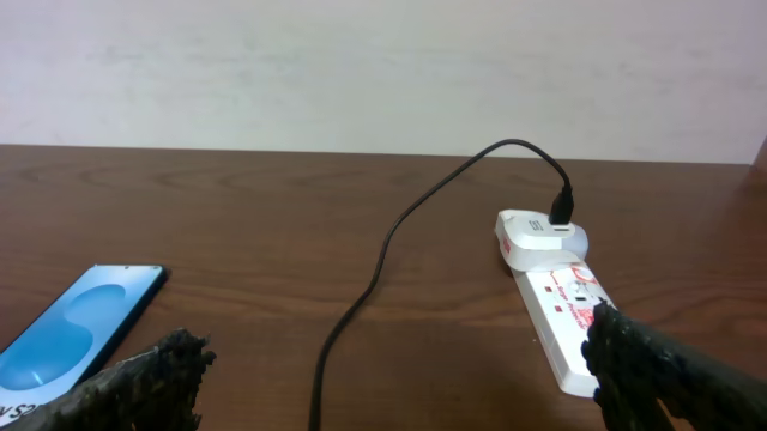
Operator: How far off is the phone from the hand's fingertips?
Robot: 30.1 cm.
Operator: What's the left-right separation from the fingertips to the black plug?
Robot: Roughly 15.8 cm to the right for the black plug.
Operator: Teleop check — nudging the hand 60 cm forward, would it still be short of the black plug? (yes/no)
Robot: no
